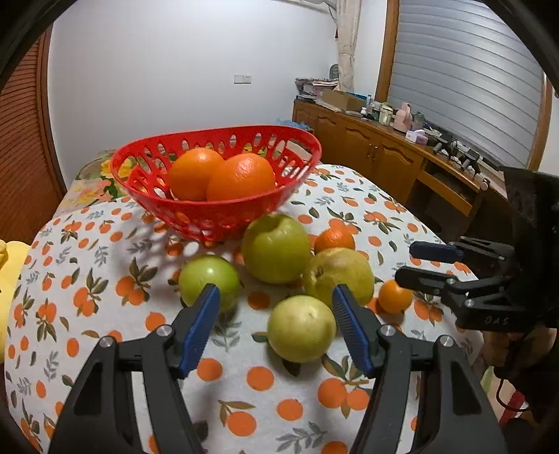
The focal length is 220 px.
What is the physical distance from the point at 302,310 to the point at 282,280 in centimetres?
5.0

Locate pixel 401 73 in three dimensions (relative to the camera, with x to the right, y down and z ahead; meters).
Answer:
(1.077, -1.387, 1.240)

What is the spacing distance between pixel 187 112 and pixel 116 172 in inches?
77.52

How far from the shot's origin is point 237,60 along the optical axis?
4.926ft

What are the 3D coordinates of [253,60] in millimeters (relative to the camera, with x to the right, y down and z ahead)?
(-234, -1645, 1562)

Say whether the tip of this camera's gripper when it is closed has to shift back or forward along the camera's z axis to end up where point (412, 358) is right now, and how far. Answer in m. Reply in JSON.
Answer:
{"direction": "back", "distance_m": 0.071}

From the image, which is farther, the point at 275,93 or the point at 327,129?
the point at 275,93

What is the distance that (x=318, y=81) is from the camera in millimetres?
1668

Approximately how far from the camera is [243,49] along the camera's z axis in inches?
56.89

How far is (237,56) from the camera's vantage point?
1.477 meters

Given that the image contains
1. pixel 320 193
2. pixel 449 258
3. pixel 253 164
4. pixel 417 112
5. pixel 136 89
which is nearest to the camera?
pixel 449 258

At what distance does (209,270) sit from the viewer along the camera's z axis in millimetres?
154

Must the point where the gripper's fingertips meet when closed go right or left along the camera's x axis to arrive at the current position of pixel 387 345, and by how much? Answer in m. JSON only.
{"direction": "right", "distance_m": 0.043}

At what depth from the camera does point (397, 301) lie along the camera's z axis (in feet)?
0.561

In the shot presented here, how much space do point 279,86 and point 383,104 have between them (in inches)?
42.08

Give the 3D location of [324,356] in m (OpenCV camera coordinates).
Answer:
(0.039, 0.103, 0.154)

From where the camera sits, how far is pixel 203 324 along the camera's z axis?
0.089 meters

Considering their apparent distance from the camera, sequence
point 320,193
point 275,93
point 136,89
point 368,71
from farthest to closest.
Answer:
point 275,93, point 368,71, point 136,89, point 320,193

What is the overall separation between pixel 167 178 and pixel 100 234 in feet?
0.428

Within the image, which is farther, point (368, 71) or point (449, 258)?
point (368, 71)

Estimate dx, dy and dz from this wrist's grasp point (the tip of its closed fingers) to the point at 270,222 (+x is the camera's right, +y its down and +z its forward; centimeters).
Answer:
(-0.5, -4.3, 5.0)

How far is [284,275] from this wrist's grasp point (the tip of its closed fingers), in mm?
45

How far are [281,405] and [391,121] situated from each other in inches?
73.57

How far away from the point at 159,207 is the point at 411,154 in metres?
1.376

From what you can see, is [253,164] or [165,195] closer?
[253,164]

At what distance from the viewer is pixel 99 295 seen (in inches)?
6.37

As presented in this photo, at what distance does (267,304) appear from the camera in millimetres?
190
